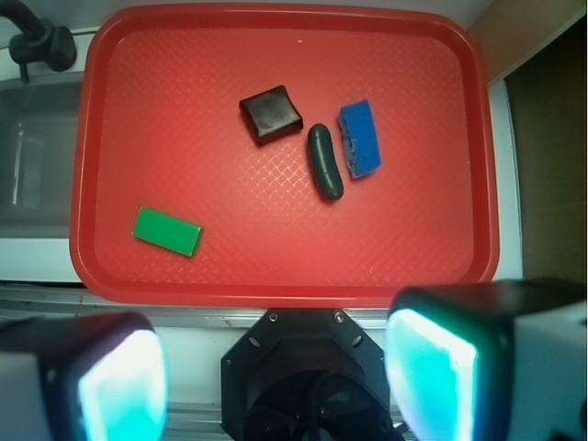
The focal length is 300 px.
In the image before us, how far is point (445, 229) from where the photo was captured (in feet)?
0.963

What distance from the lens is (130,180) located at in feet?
0.961

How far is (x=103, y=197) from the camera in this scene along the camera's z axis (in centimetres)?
29.1

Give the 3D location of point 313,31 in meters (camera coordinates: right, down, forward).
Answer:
(0.036, -0.203, 0.309)

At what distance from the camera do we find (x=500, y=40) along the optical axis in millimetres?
274

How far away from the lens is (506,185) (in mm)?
301

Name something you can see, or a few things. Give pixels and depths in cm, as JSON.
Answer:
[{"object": "black block", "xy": [270, 115], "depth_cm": 27.6}, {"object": "green block", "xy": [166, 231], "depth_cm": 27.8}]

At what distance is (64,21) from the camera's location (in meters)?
0.300

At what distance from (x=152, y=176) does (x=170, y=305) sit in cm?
12.5

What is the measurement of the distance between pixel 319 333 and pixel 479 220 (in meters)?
0.192

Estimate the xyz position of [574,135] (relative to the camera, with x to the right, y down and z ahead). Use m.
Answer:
(0.258, -0.078, 0.235)

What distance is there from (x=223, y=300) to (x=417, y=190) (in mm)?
215

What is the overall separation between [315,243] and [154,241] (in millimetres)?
150

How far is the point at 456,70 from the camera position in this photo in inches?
12.14

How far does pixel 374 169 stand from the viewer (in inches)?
11.68
